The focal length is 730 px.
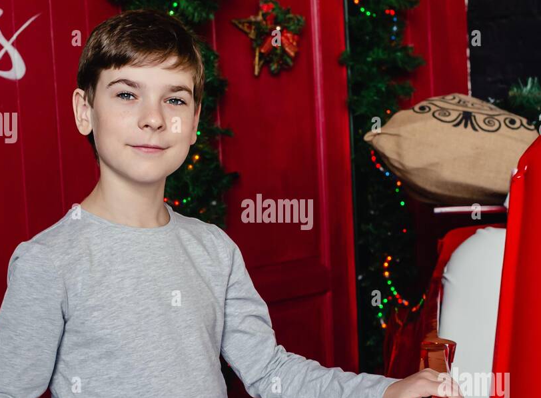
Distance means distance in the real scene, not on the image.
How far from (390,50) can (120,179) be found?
251cm

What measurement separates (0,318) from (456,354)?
0.97m

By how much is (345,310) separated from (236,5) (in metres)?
1.46

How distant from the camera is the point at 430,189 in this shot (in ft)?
7.78

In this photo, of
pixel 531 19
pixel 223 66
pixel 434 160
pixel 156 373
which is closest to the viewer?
pixel 156 373

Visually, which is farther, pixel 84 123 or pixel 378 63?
pixel 378 63

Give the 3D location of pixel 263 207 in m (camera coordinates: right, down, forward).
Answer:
(-0.03, 0.03, 3.10)

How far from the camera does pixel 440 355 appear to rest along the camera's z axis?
114 centimetres

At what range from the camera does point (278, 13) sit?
308 centimetres

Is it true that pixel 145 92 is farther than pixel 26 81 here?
No

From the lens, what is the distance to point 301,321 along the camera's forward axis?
10.6 ft

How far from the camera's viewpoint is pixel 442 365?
3.65 ft

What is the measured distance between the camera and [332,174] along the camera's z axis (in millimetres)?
3368

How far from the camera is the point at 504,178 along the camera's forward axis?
2.25m

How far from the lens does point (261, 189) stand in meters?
3.09

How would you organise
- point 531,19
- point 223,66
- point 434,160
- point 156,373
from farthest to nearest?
point 531,19
point 223,66
point 434,160
point 156,373

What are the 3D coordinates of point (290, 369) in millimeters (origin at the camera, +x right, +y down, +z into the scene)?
(35, 301, 1277)

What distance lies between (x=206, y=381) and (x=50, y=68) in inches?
62.5

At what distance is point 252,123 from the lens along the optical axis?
3077 mm

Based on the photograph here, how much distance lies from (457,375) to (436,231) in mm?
2012

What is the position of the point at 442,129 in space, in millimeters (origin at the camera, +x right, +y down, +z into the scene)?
(536, -217, 2290)

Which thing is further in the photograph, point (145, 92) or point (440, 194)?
point (440, 194)

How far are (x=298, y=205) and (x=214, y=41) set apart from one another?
0.80 metres
